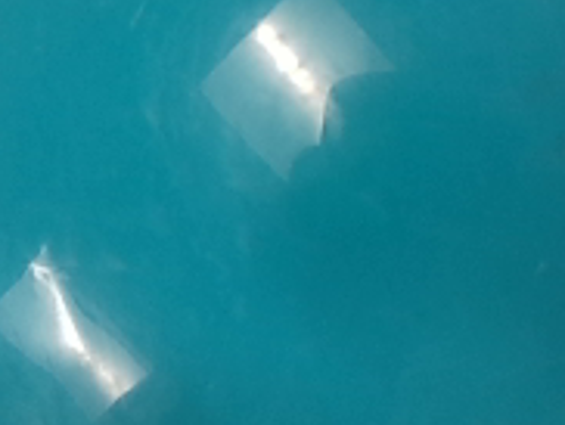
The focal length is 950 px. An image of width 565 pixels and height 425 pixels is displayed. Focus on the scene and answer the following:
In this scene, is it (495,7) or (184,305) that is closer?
(495,7)

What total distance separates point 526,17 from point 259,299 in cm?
4.4

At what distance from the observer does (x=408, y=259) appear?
0.335ft

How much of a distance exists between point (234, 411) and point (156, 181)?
0.096 ft

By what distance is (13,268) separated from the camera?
128 mm

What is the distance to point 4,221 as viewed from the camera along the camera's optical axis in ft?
0.42

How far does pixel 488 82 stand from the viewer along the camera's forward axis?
9.4 centimetres

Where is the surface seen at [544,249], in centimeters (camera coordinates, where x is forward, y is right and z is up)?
(9.5, 2.6, -0.4)

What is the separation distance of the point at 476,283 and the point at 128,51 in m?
0.05

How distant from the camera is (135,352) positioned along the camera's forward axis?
0.12m

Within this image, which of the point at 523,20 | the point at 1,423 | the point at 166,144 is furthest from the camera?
the point at 1,423

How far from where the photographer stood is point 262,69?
10.6 cm

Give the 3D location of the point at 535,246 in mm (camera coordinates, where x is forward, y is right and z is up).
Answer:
(96, 25, -3)

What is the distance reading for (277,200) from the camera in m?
0.11

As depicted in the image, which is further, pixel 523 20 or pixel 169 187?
pixel 169 187

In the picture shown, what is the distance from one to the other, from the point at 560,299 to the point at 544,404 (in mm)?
11

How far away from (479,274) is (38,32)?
0.06 m

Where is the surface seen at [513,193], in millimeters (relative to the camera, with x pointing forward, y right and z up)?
(96, 23, 2)

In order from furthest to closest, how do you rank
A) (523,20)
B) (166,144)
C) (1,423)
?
(1,423), (166,144), (523,20)

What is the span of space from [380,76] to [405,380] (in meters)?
0.03

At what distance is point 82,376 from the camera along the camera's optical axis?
12.6cm

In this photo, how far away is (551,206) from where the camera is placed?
94 mm

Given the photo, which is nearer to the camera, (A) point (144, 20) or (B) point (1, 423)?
(A) point (144, 20)
